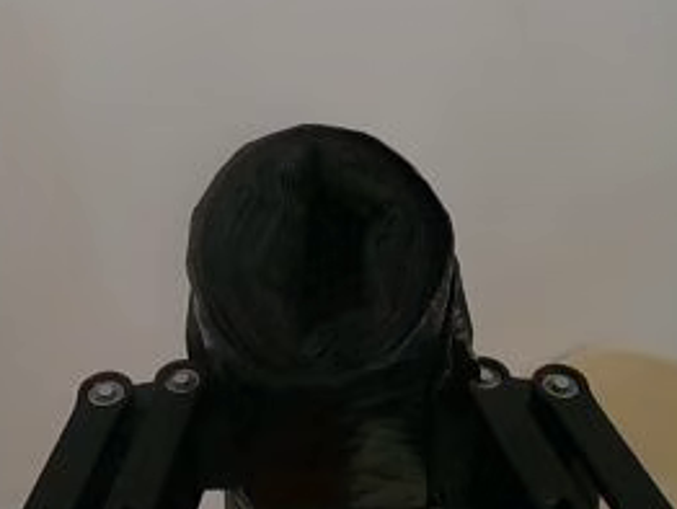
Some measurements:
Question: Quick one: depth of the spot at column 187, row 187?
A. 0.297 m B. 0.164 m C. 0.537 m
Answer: A. 0.297 m

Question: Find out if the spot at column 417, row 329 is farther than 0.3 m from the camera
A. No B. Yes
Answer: A. No

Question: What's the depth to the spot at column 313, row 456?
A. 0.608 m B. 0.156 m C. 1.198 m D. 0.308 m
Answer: B. 0.156 m

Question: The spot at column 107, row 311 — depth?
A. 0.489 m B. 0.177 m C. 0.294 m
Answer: C. 0.294 m

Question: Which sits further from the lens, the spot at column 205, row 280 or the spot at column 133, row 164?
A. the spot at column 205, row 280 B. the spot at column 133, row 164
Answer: B. the spot at column 133, row 164

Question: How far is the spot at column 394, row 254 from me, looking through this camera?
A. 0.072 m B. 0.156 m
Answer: B. 0.156 m

